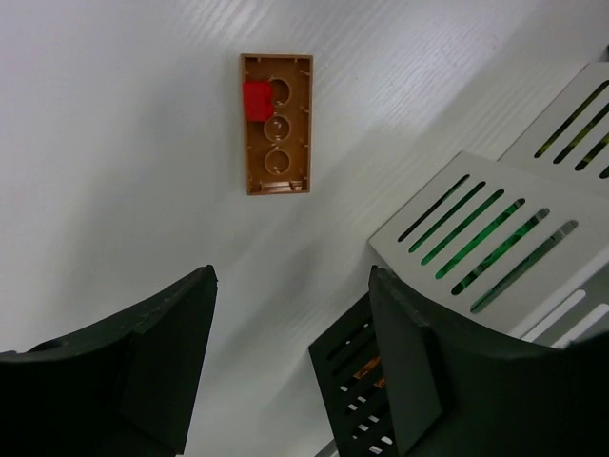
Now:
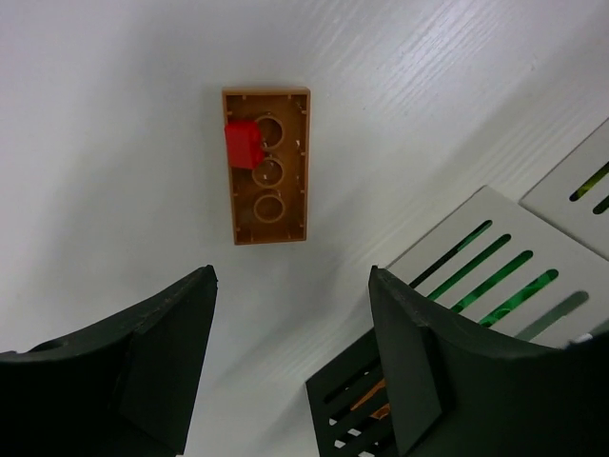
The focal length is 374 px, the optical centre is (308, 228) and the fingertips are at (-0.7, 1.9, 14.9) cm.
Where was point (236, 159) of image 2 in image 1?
[251, 113]
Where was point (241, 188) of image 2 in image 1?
[254, 142]
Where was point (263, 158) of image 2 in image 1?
[273, 114]
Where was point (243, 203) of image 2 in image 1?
[255, 155]
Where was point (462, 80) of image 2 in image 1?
[437, 56]
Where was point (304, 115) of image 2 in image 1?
[308, 77]
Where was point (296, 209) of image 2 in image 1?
[301, 163]
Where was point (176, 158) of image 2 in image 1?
[199, 117]
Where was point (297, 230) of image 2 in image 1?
[302, 183]
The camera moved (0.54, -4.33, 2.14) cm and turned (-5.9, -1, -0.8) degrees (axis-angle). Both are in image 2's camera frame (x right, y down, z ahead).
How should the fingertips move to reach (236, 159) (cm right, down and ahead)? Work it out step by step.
Match in image 1: (251, 113)
Lens distortion: small
Without the rotation = (251, 113) rotated by (5.9, 1, 0.8) degrees = (258, 69)
Disparity in y = 69 − 159 = -90 px
Pixels from centre = 69 − 228 = -159 px
Depth = (focal length × move down − pixels from centre × move ahead) / disparity = (374 × (-4.33) − (-159) × 2.14) / (-90) = (-1619.42 − (-340.26)) / (-90) = -1279.16 / (-90) = 14.2 cm
Right of the camera = (x − centre x) × depth / focal length = (236 − 308) × 14.2 / 374 = -2.7 cm
Down from the camera = (y − centre y) × depth / focal length = (159 − 228) × 14.2 / 374 = -2.6 cm
From the fingertips = (right, down, depth) − fingertips = (-2.7, -2.6, 14.2) − (-0.7, 1.9, 14.9) = (-2.0, -4.5, -0.7) cm
Is that point where the fingertips would close? no
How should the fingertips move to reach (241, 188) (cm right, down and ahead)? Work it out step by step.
Match in image 1: (254, 142)
Lens distortion: small
Without the rotation = (254, 142) rotated by (5.9, 1, 0.8) degrees = (261, 100)
Disparity in y = 100 − 188 = -88 px
Pixels from centre = 100 − 228 = -128 px
Depth = (focal length × move down − pixels from centre × move ahead) / disparity = (374 × (-4.33) − (-128) × 2.14) / (-88) = (-1619.42 − (-273.92)) / (-88) = -1345.5 / (-88) = 15.3 cm
Right of the camera = (x − centre x) × depth / focal length = (241 − 308) × 15.3 / 374 = -2.7 cm
Down from the camera = (y − centre y) × depth / focal length = (188 − 228) × 15.3 / 374 = -1.6 cm
From the fingertips = (right, down, depth) − fingertips = (-2.7, -1.6, 15.3) − (-0.7, 1.9, 14.9) = (-2.0, -3.5, 0.4) cm
Is that point where the fingertips would close? no
